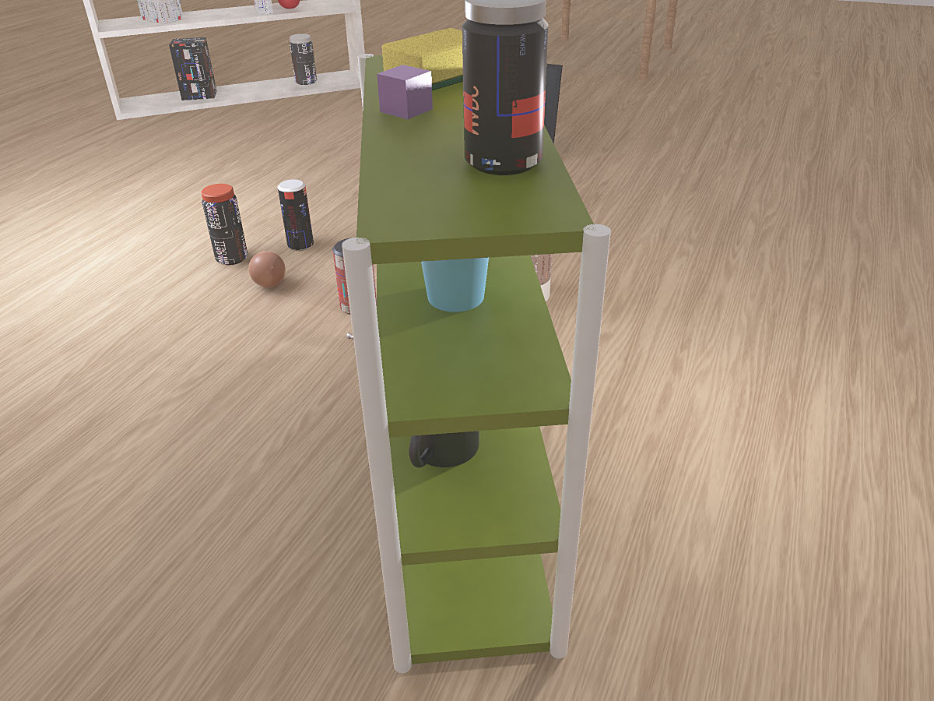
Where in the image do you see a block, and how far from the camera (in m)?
(405, 91), 0.705 m

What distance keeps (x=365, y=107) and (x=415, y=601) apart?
526 mm

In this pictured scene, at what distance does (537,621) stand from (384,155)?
51.2 cm

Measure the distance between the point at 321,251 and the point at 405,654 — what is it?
945 mm

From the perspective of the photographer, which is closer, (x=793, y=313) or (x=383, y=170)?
(x=383, y=170)

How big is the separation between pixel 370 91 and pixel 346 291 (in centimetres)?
57.2

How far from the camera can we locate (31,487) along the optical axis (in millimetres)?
1027

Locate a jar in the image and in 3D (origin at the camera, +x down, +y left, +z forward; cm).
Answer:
(224, 223), at (-23.9, 45.7, 145.5)

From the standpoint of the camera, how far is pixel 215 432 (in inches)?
43.76

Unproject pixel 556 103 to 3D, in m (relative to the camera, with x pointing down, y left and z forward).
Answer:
(-0.586, -0.212, 1.834)

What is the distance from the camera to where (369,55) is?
89.9 centimetres

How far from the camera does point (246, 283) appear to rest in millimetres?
1451

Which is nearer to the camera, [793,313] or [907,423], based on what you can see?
[907,423]

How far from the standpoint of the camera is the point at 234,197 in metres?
1.46

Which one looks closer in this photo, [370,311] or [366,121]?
[370,311]

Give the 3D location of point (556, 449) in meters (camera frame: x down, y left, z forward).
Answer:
(0.138, -0.125, 1.072)

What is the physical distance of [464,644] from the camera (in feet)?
2.66

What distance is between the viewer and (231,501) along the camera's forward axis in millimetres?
1001

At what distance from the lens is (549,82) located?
1.82 meters
